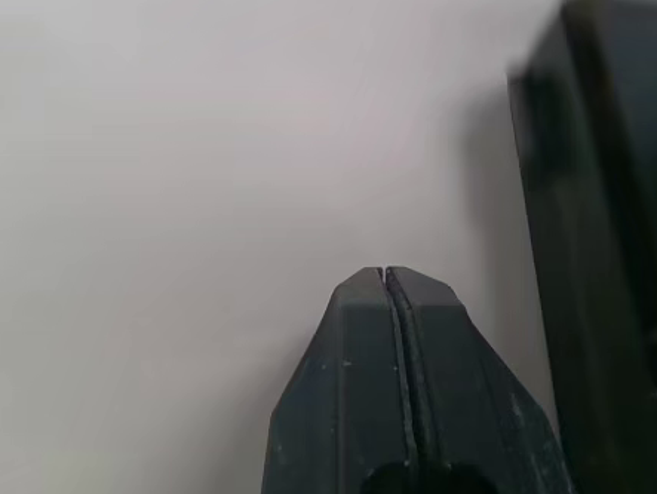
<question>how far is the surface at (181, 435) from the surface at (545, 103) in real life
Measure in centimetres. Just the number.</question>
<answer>9.4</answer>
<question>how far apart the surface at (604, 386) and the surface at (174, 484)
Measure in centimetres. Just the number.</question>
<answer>6.8</answer>
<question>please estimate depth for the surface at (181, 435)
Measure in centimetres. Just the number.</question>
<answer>9.0</answer>
